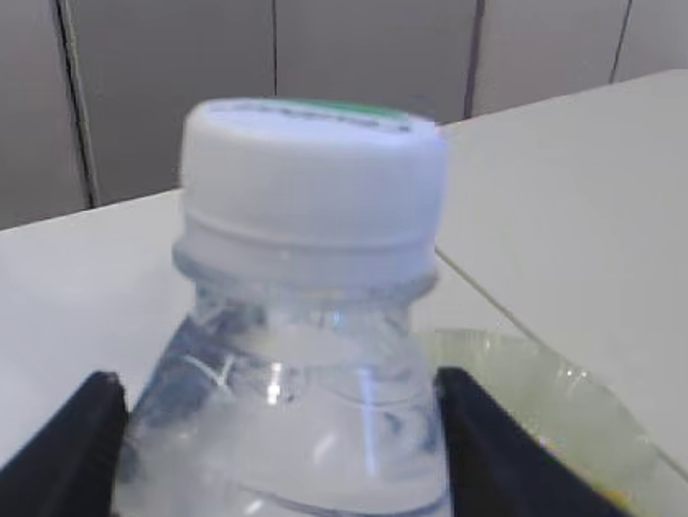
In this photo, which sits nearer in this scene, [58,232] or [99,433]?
[99,433]

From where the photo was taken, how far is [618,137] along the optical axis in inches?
42.16

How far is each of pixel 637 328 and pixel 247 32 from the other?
3.282ft

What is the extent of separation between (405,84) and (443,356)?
1.120 metres

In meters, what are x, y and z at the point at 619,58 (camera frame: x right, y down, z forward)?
(0.459, -0.336, 1.387)

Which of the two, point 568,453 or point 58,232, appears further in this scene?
point 58,232

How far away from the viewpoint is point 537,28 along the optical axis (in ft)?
5.042

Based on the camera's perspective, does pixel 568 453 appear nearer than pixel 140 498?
No

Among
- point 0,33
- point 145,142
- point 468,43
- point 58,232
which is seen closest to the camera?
point 58,232

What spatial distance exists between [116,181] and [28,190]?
164 mm

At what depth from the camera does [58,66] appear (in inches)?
51.94

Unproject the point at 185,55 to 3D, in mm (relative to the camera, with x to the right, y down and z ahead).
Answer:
(-292, -375, 1456)

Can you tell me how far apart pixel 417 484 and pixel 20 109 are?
137.9 cm

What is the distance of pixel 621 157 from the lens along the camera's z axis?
102.9 centimetres

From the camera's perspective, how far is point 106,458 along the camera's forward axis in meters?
0.100

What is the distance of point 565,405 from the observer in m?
0.632

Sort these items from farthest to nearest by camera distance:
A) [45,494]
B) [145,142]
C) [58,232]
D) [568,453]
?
[145,142], [58,232], [568,453], [45,494]

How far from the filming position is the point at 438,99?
68.14 inches

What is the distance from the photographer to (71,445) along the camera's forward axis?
0.092m

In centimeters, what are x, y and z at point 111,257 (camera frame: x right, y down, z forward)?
(-23.7, -0.1, 80.7)

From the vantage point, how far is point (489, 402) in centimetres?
10.5

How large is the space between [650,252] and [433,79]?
92.7cm

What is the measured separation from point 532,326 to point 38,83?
956mm
